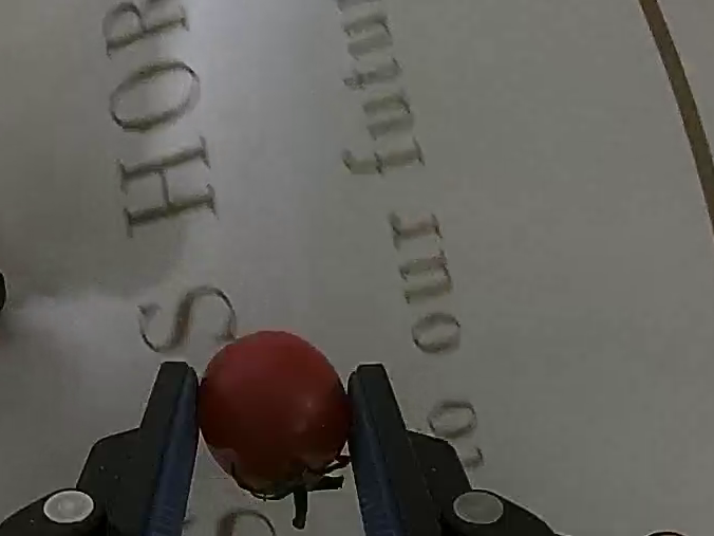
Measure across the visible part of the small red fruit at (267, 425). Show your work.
Physical size ~ 2.9 cm
Opposite edges: (233, 476), (318, 351)
Apparent size = sqrt((318 - 233)**2 + (476 - 351)**2) = 151 px
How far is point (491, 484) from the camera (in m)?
0.140
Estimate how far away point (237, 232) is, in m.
0.171
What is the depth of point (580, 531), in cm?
13.1
